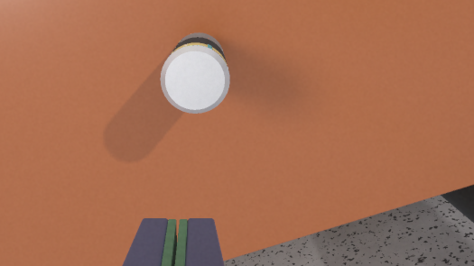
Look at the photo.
Prompt: Horizontal and vertical move so the jaws point at the can seen at column 196, row 74?
Response: Right 1 mm / up 5 mm.

Prompt: Distance from the jaw tips to the can seen at column 196, row 74 along the approach axis?
Response: 229 mm.

Prompt: Sideways distance, fingertips to the surface at column 339, row 216?
Response: Right 161 mm.

Prompt: State whether the surface at column 98, row 174 appears left or right of the gripper.
Response: Left.

